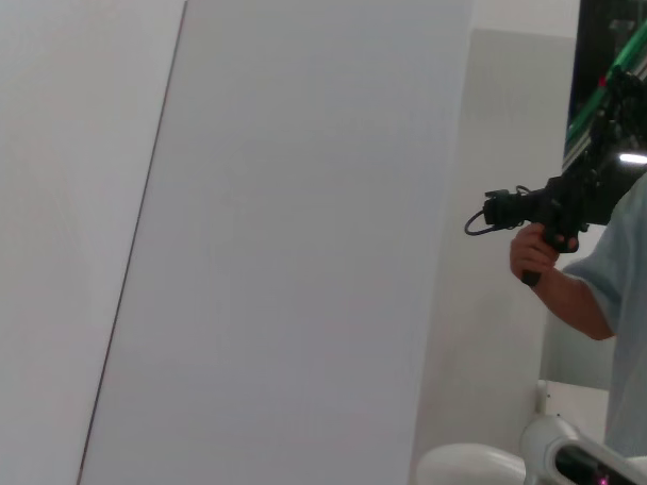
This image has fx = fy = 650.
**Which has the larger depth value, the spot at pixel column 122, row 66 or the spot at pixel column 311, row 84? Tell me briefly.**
It would be the spot at pixel column 311, row 84.

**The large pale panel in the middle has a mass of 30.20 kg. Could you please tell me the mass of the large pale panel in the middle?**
30.20 kg

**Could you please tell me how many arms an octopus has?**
An octopus has eight arms.

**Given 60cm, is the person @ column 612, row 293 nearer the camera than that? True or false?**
false

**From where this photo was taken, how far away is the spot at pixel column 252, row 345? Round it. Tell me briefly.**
I'd estimate 75cm.

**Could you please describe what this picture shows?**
A person in a light blue short-sleeved top, partly in view at the right, holds a black device by its grip near large pale panels, with white rounded equipment at the bottom.

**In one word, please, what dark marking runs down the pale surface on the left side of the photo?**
Line

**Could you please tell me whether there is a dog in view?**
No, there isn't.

